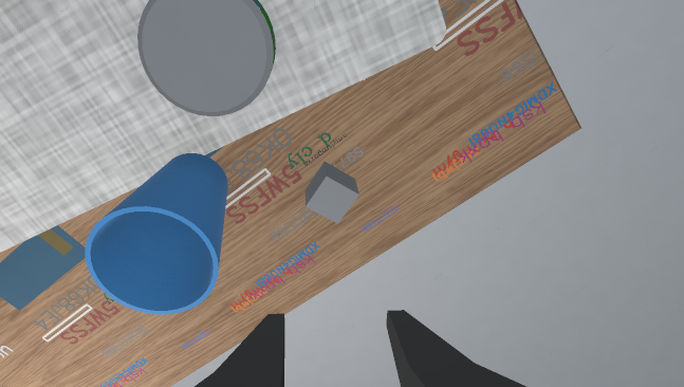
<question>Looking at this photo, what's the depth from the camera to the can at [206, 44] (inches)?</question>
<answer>10.2 inches or so.</answer>
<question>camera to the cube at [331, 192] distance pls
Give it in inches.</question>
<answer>Around 12.5 inches.</answer>
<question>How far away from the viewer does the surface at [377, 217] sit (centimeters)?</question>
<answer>Its depth is about 36.4 centimeters.</answer>
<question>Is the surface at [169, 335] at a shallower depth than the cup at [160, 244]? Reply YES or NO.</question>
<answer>NO</answer>
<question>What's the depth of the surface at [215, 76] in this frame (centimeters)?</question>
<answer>Estimated at 26.7 centimeters.</answer>
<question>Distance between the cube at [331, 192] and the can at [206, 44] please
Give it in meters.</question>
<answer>About 0.133 meters, straight-line.</answer>
